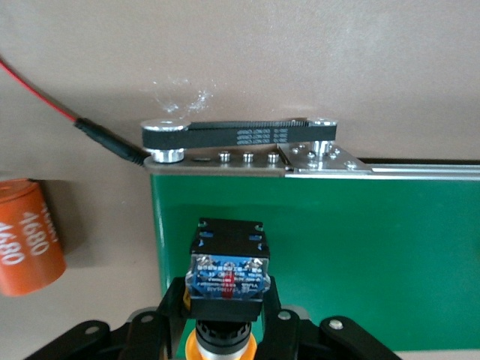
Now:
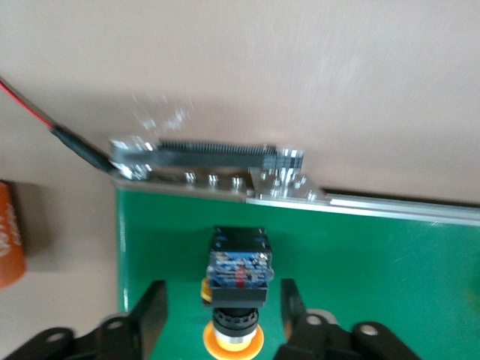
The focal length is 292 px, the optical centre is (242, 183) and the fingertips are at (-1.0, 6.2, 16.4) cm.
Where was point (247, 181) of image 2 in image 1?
[282, 156]
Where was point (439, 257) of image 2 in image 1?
out of view
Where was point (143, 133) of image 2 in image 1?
[168, 117]
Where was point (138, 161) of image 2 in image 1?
[169, 145]
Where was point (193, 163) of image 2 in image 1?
[225, 143]
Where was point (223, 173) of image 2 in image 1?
[256, 150]
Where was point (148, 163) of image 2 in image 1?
[180, 147]
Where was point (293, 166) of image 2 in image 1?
[326, 137]
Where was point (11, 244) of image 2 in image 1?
[48, 241]
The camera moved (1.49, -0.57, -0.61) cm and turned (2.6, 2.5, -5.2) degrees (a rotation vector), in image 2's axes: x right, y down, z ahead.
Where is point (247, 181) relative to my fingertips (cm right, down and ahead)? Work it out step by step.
Match in image 1: (282, 156)
Lens distortion: small
Without the rotation = (282, 156) rotated by (-2.6, -2.5, 5.2) degrees = (271, 173)
Parallax in x = 271 - 247 = 24 px
Pixels from centre = 271 - 242 = 29 px
Depth = (focal length · move right - pixels from centre · move ahead) / parallax = (292 · 1.49 - 29 · (-0.61)) / 24 = (435.08 - (-17.69)) / 24 = 452.77 / 24 = 18.9 cm
Right of the camera = (x - centre x) · depth / focal length = (247 - 242) · 18.9 / 292 = 0.3 cm
Down from the camera = (y - centre y) · depth / focal length = (181 - 183) · 18.9 / 292 = -0.1 cm
Offset = (right, down, depth) - fingertips = (0.3, -0.1, 18.9) - (-1.0, 6.2, 16.4) = (1.3, -6.3, 2.5) cm
Between the fingers? no
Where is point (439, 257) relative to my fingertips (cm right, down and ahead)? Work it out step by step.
Match in image 1: out of view, so can't triangulate
Depth by eye ≈ 20.1 cm
Right of the camera ≈ 13.7 cm
Down from the camera ≈ 5.2 cm
Offset = (right, down, depth) - fingertips = (13.7, 5.2, 20.1) - (-1.0, 6.2, 16.4) = (14.7, -1.0, 3.7) cm
Between the fingers? no
